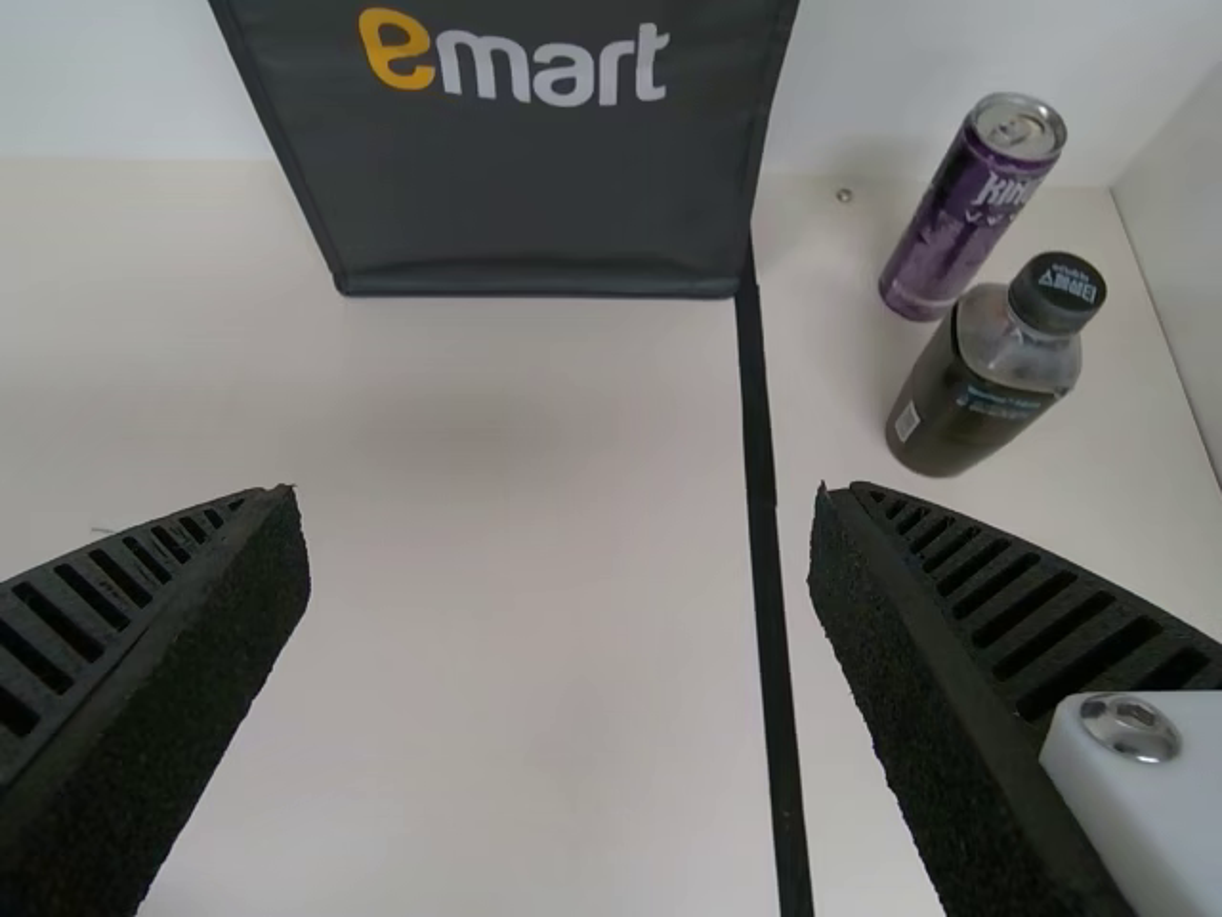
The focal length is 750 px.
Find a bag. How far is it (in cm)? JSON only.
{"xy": [552, 211], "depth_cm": 46.7}
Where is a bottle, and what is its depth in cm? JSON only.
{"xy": [986, 375], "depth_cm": 39.0}
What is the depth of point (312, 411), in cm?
50.2
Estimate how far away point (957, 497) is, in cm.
48.8
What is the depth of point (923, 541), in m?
0.098
